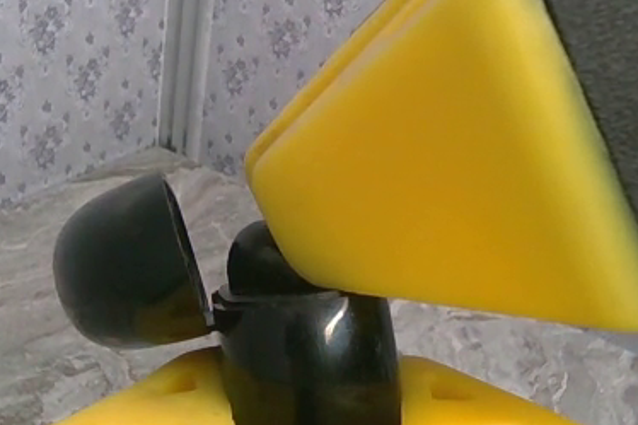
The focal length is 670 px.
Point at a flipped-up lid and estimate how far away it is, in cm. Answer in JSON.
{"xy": [130, 256], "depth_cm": 7.2}
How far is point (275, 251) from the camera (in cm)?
7.6
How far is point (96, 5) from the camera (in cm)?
71.7
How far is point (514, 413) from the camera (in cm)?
7.1
